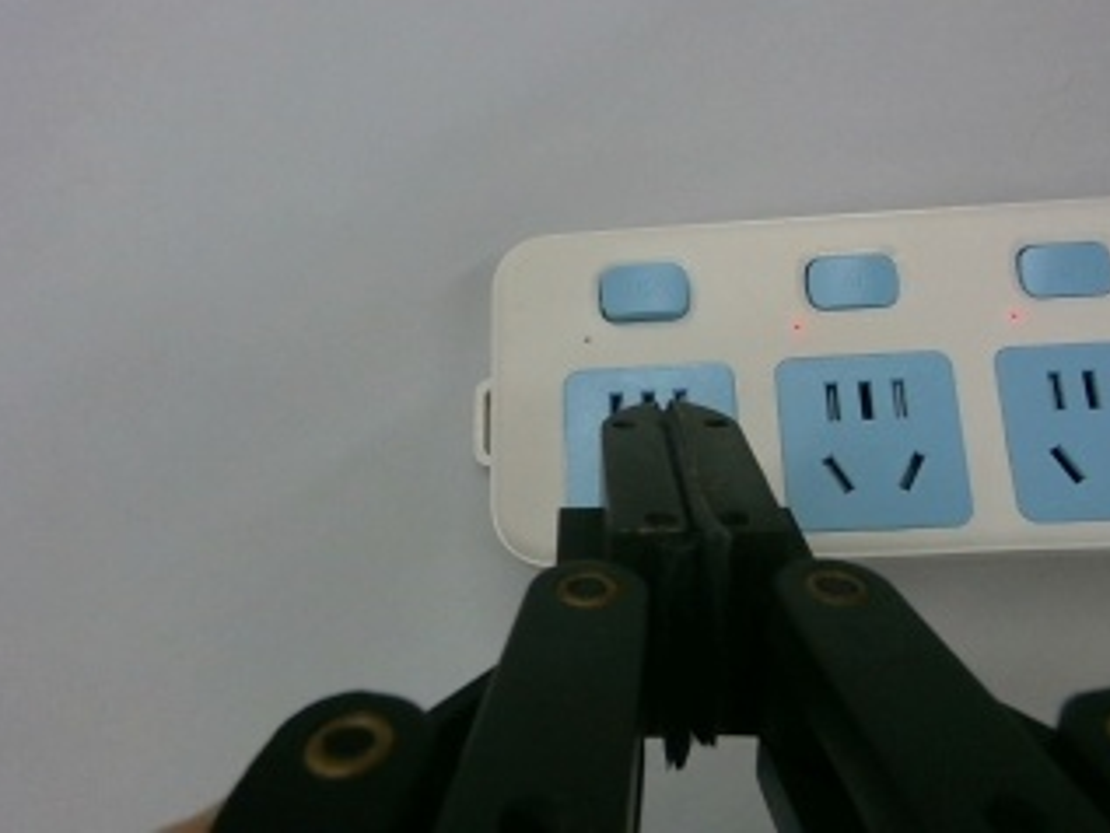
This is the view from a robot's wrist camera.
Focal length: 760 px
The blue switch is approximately 12 millimetres in width.
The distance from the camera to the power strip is 149 millimetres.
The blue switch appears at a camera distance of 157 millimetres.
